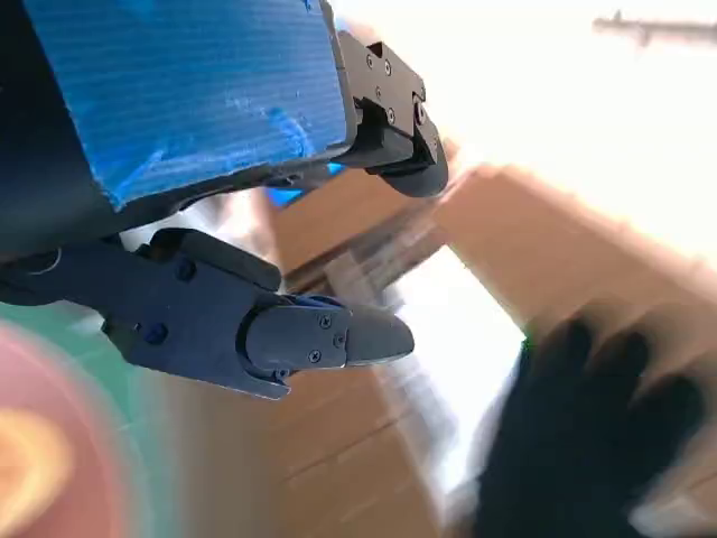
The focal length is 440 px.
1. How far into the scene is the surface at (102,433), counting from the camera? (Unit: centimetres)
About 28.7 centimetres.
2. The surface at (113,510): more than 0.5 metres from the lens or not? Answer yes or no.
no
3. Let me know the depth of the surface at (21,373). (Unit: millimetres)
I'd estimate 267 millimetres.
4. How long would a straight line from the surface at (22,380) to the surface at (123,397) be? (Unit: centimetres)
About 27.6 centimetres.
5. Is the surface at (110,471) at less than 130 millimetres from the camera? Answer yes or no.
no
